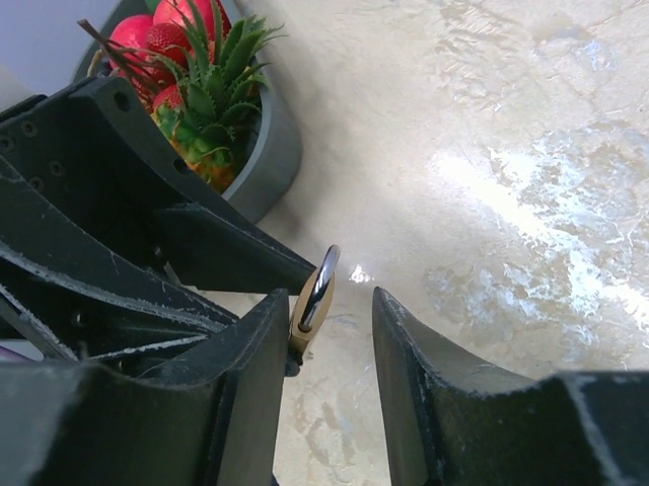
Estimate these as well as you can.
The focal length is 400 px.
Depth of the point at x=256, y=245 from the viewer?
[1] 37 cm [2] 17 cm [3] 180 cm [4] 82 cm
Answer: 2
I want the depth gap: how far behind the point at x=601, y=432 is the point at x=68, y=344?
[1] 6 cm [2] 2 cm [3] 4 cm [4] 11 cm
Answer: 4
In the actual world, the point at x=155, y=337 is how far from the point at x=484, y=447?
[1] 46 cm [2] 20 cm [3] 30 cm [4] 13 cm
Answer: 4
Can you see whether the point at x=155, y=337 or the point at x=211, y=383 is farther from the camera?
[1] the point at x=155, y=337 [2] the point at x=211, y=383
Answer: 1
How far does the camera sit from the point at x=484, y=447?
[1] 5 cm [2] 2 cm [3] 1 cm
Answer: 1
